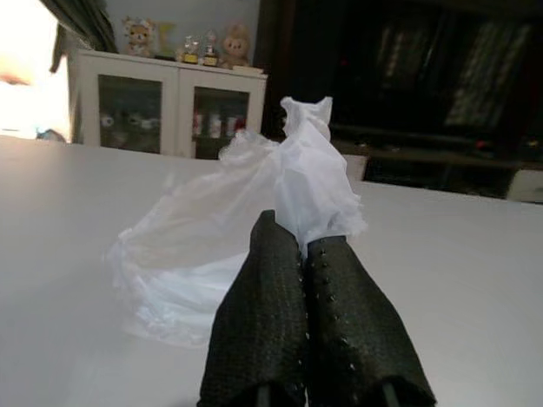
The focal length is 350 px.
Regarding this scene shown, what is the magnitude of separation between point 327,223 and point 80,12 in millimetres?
1529

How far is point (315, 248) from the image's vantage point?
0.076m

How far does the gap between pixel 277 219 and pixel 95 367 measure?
158mm

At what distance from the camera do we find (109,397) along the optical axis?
0.172 metres

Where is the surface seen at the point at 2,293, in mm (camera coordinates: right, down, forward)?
(-174, 58, 228)

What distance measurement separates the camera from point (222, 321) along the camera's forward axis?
6.5 cm

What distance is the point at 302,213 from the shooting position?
85 mm

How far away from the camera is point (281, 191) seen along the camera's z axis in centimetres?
9.2

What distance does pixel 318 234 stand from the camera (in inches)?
3.22

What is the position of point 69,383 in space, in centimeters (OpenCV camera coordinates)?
(-10.1, 9.0, 17.7)

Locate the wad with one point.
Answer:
(246, 211)

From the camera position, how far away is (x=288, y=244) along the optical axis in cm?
7.5

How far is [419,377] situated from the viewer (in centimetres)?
6.2
